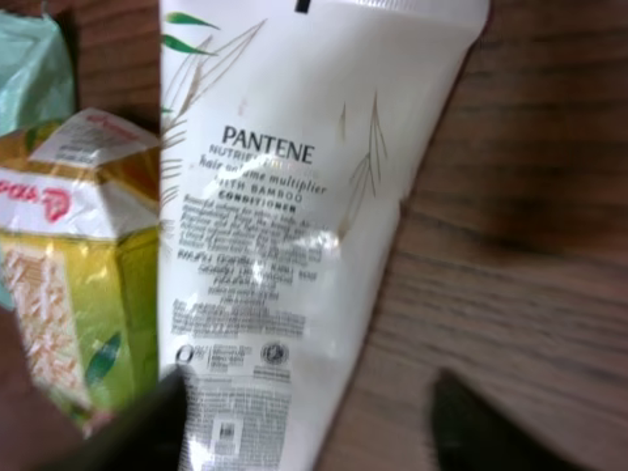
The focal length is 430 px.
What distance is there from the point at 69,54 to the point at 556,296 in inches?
6.74

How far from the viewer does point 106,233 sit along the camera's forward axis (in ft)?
0.361

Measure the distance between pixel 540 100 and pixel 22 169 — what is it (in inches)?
5.18

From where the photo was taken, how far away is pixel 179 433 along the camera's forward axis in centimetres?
8.4

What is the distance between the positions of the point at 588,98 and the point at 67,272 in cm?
13.4

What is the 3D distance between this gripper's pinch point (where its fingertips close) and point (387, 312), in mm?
44

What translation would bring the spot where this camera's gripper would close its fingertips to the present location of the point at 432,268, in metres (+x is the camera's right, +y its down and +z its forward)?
(0.034, -0.025, 0.023)

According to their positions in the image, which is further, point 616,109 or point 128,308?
point 128,308

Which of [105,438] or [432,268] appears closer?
[105,438]

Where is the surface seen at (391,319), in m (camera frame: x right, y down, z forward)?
(0.024, 0.026, 0.130)

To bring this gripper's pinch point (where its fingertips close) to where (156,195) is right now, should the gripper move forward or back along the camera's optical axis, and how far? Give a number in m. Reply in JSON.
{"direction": "forward", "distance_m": 0.024}

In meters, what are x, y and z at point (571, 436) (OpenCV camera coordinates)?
(0.072, 0.056, 0.119)

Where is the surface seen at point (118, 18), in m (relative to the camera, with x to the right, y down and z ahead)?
(-0.062, -0.068, 0.132)

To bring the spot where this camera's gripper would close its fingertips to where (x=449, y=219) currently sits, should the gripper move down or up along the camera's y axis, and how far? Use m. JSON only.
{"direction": "up", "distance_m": 0.039}

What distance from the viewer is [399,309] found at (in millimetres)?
128

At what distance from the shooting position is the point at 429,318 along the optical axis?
0.408ft

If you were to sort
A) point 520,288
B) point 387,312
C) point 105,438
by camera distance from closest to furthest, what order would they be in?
point 105,438, point 520,288, point 387,312

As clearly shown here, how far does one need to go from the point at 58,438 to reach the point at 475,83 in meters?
0.329

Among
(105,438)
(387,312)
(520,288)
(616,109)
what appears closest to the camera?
(105,438)

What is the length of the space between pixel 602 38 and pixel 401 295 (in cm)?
7.7

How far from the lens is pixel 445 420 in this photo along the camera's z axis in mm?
81

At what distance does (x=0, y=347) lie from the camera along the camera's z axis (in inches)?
10.56

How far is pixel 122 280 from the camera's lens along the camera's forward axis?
115mm

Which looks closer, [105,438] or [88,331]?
[105,438]

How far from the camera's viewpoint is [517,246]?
0.106m

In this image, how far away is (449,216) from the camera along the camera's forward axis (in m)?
0.111

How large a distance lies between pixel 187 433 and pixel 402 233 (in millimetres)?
72
